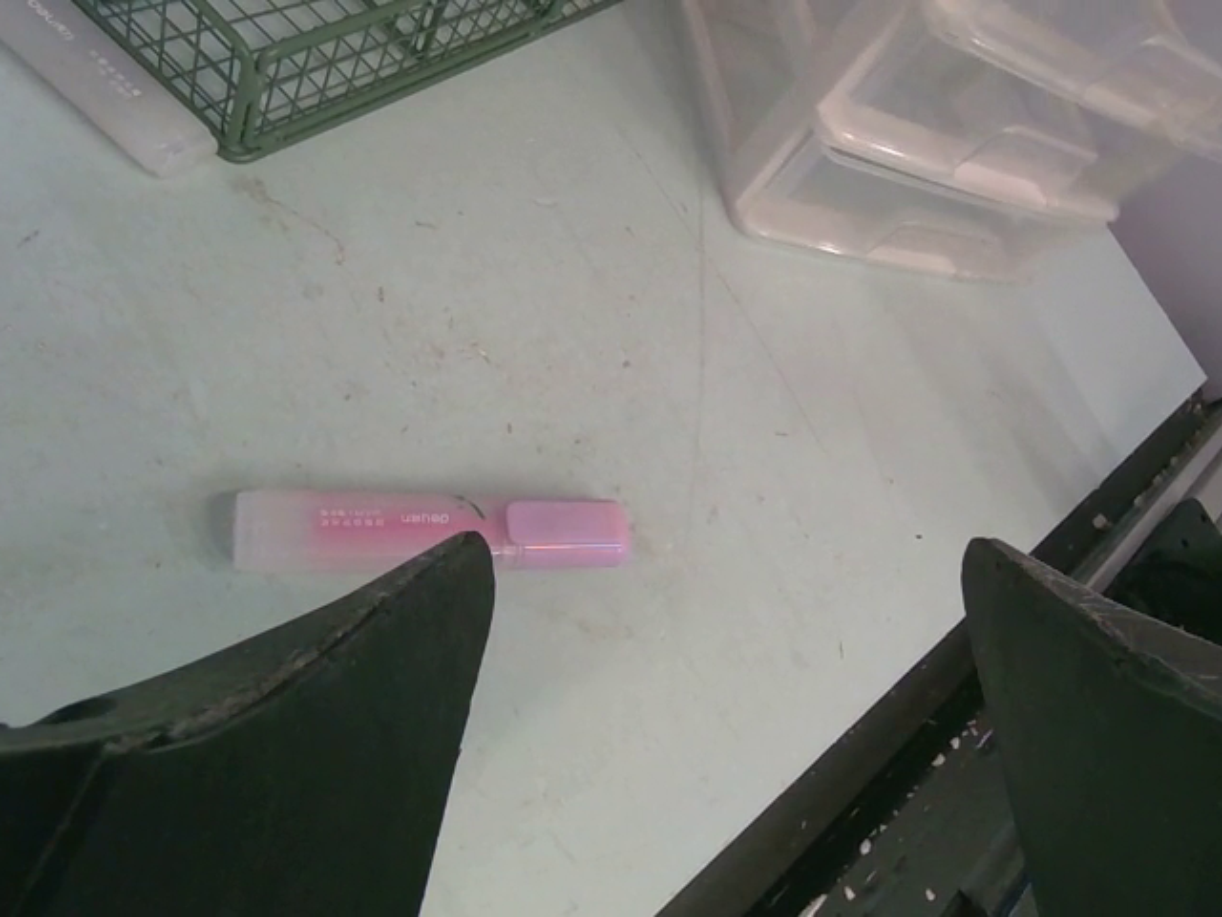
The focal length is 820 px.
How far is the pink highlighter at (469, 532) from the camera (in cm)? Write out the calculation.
Real span ~ 11.5 cm
Edges: (233, 532), (627, 532)
Span in pixels = 627 - 233 = 394 px
Depth = focal length * real span / span in pixels = 820 * 11.5 / 394 = 23.9 cm
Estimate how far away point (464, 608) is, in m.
0.14
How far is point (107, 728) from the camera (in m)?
0.07
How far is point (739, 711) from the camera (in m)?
0.29
